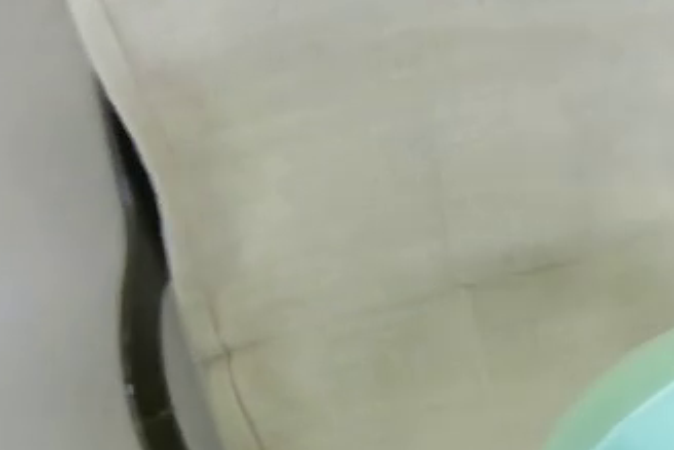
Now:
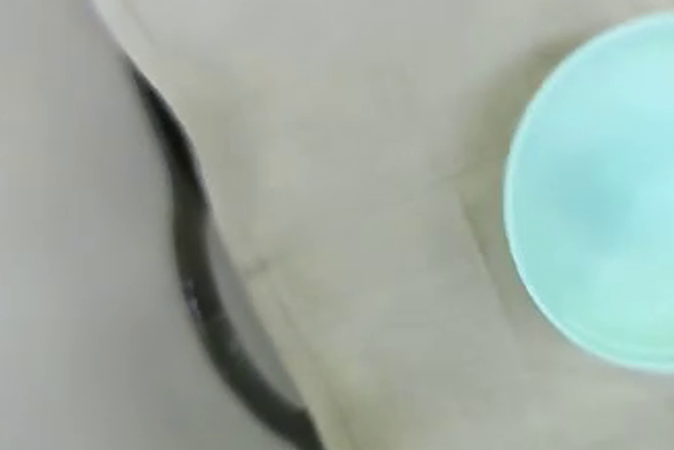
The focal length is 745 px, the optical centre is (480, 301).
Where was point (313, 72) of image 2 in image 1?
[318, 135]
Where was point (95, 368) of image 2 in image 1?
[20, 433]
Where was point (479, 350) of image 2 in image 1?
out of view
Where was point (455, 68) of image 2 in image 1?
[492, 158]
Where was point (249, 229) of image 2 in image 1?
[214, 310]
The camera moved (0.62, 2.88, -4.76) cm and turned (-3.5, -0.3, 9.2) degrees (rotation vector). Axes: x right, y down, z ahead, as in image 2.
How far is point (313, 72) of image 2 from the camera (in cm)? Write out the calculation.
Match in image 1: (318, 135)
Lens distortion: too large to triangulate
Depth ≈ 25.1 cm
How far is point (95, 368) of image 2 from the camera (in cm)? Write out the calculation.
Match in image 1: (20, 433)
Lens distortion: too large to triangulate
Depth ≈ 26.8 cm
